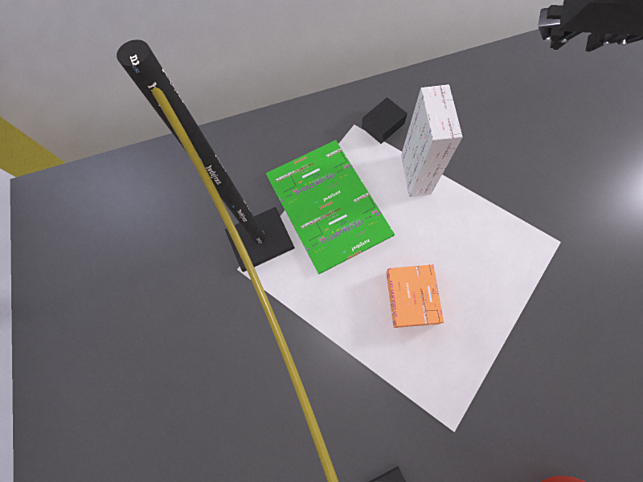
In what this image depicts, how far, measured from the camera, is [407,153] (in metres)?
0.601

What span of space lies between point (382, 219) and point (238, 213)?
0.253 meters

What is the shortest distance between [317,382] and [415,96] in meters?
0.558

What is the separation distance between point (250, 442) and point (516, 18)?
112.8 cm

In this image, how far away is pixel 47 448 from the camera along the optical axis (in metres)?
0.529

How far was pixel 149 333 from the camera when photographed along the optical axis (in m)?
0.575

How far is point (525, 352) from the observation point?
0.537m

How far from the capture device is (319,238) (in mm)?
599

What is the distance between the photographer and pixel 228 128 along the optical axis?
0.694 metres

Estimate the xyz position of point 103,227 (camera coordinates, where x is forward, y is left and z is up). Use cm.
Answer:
(64.0, 39.6, 2.4)

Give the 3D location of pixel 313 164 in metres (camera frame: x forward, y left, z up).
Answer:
(0.646, 0.015, 0.140)

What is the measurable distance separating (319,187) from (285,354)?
387mm

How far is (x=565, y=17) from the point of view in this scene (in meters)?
0.294

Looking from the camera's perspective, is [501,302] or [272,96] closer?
[501,302]

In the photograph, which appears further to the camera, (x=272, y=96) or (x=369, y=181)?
(x=272, y=96)

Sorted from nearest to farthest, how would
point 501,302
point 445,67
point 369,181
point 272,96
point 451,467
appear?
point 451,467
point 501,302
point 369,181
point 445,67
point 272,96

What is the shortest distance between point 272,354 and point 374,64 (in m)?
0.759

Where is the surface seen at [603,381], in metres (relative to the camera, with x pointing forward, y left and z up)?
(0.519, -0.414, -0.206)

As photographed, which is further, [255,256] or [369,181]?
[369,181]

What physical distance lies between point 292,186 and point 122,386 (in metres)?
0.423

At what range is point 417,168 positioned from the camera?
0.550 metres

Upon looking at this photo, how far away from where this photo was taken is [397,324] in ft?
1.735

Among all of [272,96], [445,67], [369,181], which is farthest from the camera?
[272,96]
